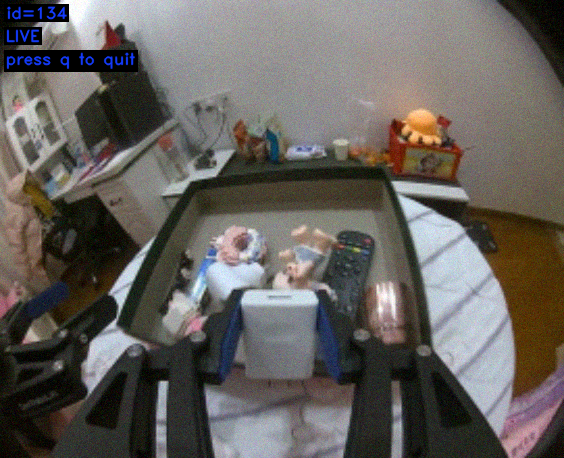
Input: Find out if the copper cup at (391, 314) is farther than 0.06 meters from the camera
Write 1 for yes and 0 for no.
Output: 1
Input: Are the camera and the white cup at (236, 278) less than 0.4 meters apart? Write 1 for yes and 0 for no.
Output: 1
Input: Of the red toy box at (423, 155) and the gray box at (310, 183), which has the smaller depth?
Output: gray box
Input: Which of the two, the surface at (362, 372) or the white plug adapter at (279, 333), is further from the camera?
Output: white plug adapter at (279, 333)
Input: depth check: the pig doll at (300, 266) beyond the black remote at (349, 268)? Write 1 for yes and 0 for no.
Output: 0
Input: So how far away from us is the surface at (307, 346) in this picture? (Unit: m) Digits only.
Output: 0.101
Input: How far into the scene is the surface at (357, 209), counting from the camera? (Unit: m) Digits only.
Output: 0.282
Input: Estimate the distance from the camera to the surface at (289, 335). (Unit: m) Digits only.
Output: 0.100
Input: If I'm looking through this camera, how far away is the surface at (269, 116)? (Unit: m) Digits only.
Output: 0.968
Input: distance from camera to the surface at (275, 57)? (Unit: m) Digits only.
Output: 0.726
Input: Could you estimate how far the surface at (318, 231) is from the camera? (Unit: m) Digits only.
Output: 0.180
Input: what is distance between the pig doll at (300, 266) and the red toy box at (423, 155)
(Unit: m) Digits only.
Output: 0.885
